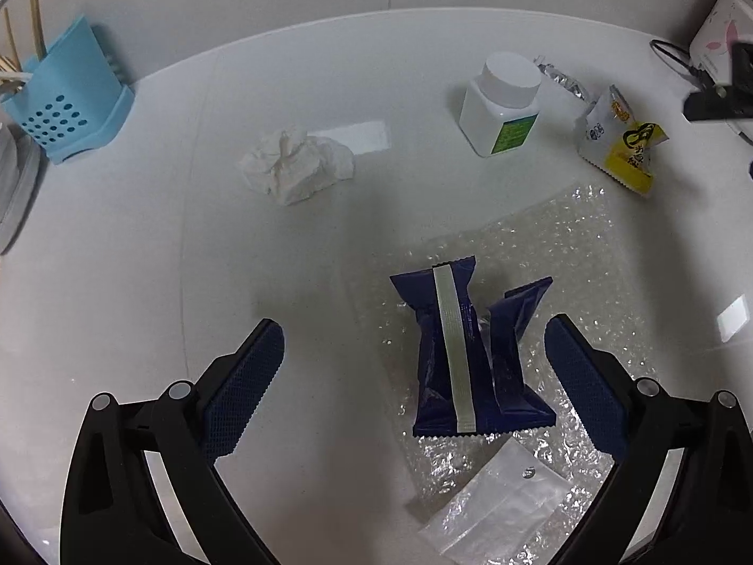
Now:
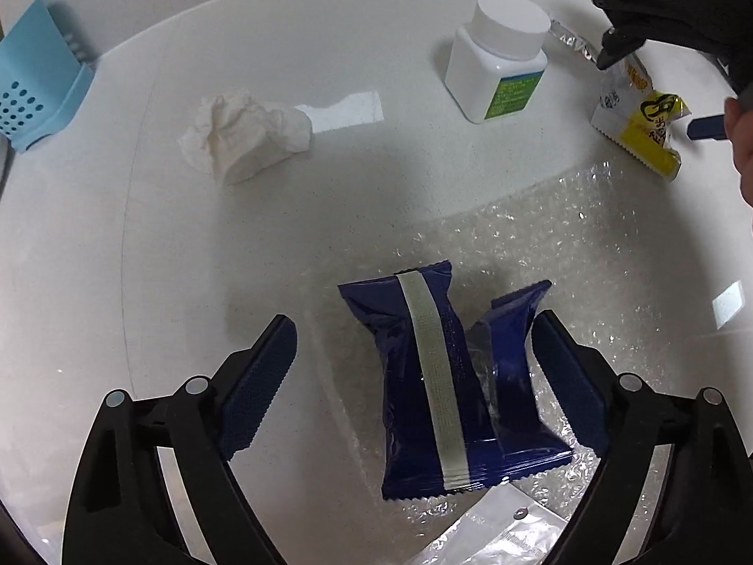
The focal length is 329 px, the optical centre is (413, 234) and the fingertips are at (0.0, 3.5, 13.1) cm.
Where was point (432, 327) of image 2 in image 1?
[453, 311]
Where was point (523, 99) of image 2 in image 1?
[521, 137]
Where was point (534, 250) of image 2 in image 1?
[531, 256]
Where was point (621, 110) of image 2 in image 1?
[605, 140]
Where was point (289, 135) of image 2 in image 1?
[337, 165]
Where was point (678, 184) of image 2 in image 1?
[655, 201]
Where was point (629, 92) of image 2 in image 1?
[613, 124]
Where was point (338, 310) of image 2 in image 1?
[384, 297]
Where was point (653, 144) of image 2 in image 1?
[632, 168]
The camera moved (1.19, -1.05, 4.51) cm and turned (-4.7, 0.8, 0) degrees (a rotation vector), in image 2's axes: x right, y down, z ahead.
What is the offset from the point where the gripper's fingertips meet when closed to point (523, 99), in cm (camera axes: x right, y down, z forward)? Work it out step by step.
In image 1: (521, 137)
Lens distortion: too large to triangulate
Depth ≈ 16.6 cm
Right of the camera ≈ 6.1 cm
Down from the camera ≈ -7.5 cm
Offset = (right, down, depth) − fingertips = (6.1, -7.5, 16.6) − (0.0, 3.5, 13.1) = (6.1, -11.0, 3.5) cm
Would the fingertips close on that exact spot? no
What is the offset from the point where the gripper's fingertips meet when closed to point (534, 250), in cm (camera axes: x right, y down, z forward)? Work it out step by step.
In image 1: (531, 256)
Lens distortion: small
Corrected for the turn = (531, 256) rotated by (4.7, -0.8, 0) degrees = (526, 229)
Parallax in y = 229 − 250 = -21 px
Pixels from centre = 229 − 234 = -5 px
Depth = (focal length × move down − pixels from centre × move ahead) / parallax = (329 × (-1.05) − (-5) × 4.51) / (-21) = (-345.45 − (-22.55)) / (-21) = -322.9 / (-21) = 15.4 cm
Right of the camera ≈ 5.9 cm
Down from the camera ≈ 0.8 cm
Offset = (right, down, depth) − fingertips = (5.9, 0.8, 15.4) − (0.0, 3.5, 13.1) = (5.9, -2.7, 2.3) cm
Would the fingertips close on that exact spot? no
